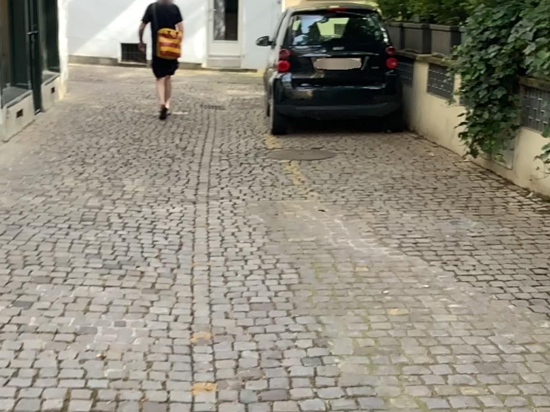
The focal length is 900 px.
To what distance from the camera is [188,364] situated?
12.3 ft

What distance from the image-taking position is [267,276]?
498 cm

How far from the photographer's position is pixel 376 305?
14.8ft

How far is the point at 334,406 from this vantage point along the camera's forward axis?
339 centimetres

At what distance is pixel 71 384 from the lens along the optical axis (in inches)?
137

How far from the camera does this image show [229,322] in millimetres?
4248

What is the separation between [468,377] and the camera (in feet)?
12.0
